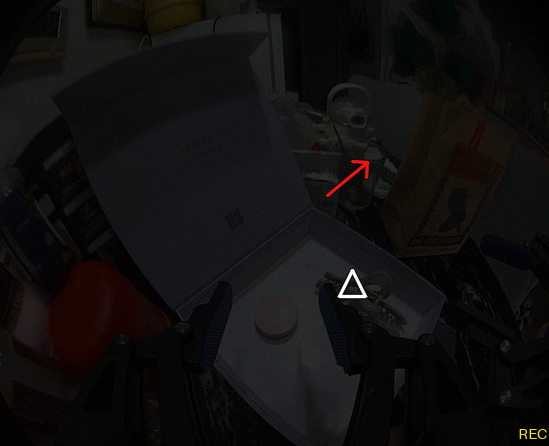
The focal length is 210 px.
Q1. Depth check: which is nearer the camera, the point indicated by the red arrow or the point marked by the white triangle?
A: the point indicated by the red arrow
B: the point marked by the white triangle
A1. B

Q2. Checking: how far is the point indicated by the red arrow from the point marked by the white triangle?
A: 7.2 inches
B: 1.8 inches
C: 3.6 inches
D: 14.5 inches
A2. A

